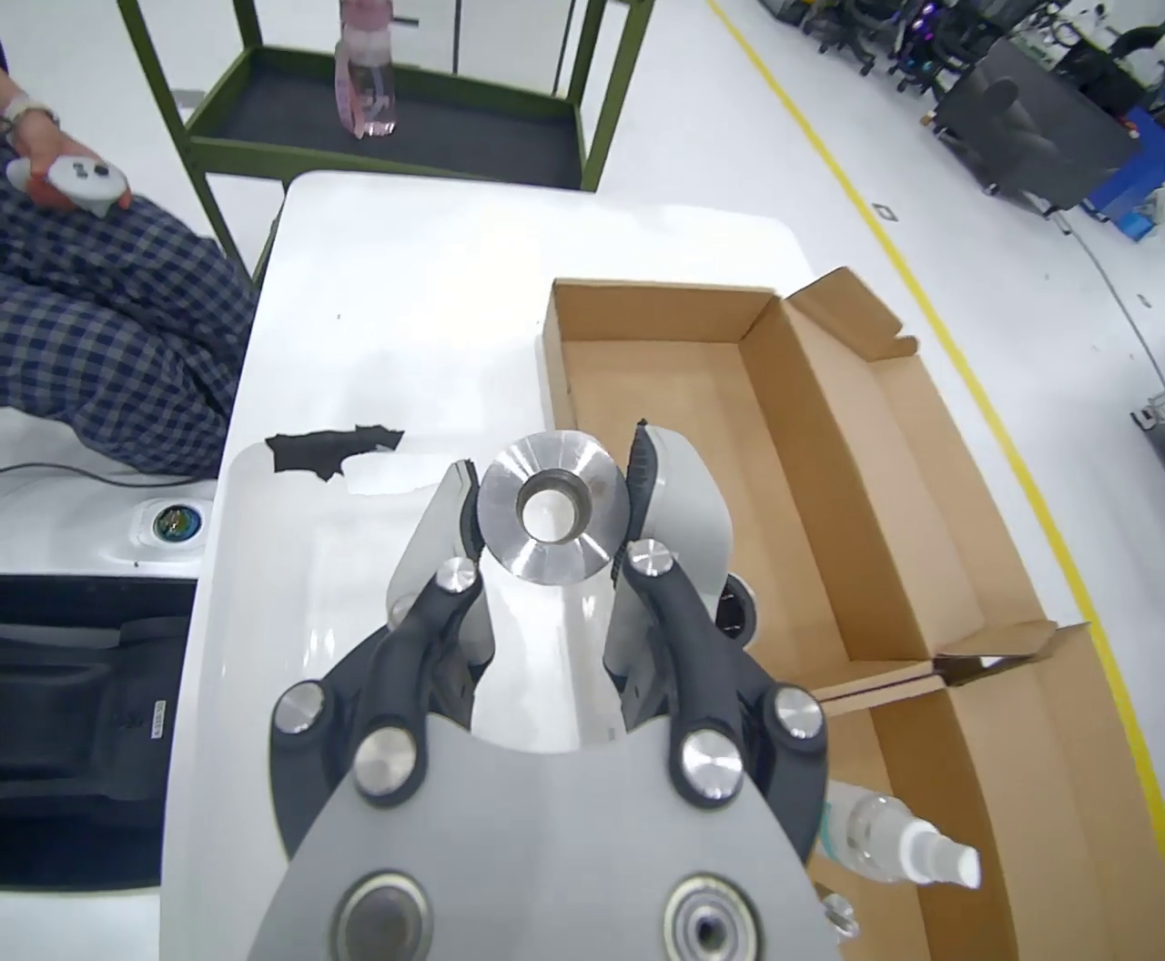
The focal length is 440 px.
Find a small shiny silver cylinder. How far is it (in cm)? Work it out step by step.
Position in the image: (568, 461)
Edges: (540, 433), (565, 583)
Size in pixels = √((565 - 540)² + (583 - 433)²) = 152 px
Real size ≈ 3.9 cm
Distance = focal length · real size / size in pixels = 440 · 3.9 / 152 = 11.3 cm
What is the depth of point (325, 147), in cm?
70.8
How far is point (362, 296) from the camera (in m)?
0.383
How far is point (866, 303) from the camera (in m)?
0.407
